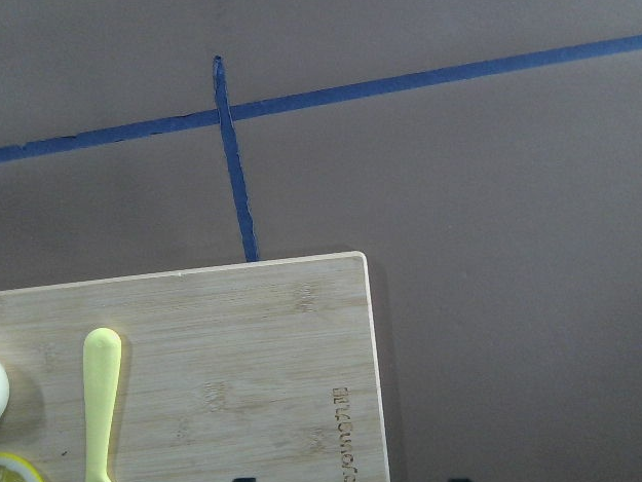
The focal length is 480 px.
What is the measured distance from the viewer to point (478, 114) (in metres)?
0.328

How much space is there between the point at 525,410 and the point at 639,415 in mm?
83

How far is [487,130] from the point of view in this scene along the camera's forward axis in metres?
0.328

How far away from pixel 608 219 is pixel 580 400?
12.8 centimetres

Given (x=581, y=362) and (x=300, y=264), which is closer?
(x=300, y=264)

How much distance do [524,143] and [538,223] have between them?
0.056 metres

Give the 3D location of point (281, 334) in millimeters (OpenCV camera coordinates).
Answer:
(-25, 61, 310)

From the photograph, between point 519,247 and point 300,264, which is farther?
point 519,247

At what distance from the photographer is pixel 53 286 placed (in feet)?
1.013

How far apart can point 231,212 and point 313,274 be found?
7.0 cm

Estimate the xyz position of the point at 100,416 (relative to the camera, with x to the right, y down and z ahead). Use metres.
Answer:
(-0.140, 0.111, 0.301)

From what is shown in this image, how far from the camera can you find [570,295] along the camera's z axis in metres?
0.332

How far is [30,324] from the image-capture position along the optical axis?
0.993 feet

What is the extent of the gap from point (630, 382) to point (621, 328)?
3.9cm

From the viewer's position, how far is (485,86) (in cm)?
32.8

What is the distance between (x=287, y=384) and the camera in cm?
31.0

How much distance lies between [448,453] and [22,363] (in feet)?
0.946

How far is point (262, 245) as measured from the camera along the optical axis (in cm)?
32.3

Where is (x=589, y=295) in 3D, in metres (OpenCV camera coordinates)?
(0.187, 0.038, 0.333)

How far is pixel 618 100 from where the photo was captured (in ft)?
1.090

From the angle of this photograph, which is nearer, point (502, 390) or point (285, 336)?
point (285, 336)
